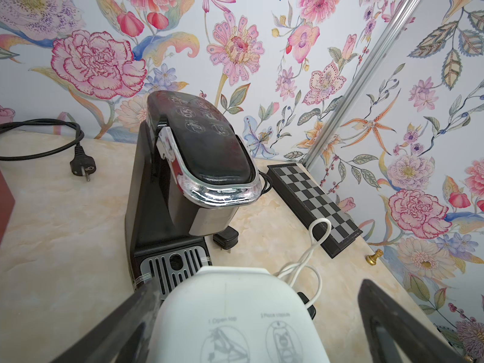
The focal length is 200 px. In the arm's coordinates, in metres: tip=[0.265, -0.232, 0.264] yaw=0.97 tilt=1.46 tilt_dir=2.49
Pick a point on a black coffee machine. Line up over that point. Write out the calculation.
Black coffee machine: pixel (195, 175)
Where the gripper would land: below the image
Error right in the image ≈ -0.051 m
Error up in the image ≈ 0.102 m
Image right, in the arm's axes = (cos(yaw), sin(yaw)) = (cos(0.97), sin(0.97)) = (0.565, 0.825)
Image up, in the arm's axes = (-sin(yaw), cos(yaw)) = (-0.825, 0.565)
Move = error right · image right + error up · image up = -0.051 · (0.565, 0.825) + 0.102 · (-0.825, 0.565) = (-0.113, 0.016) m
New position = tip + move = (0.265, -0.232) + (-0.113, 0.016) = (0.152, -0.216) m
Length of the move = √((-0.113)² + 0.016²) = 0.114 m
Lined up before moving (within 0.02 m)? 0.114 ≥ 0.02, so no
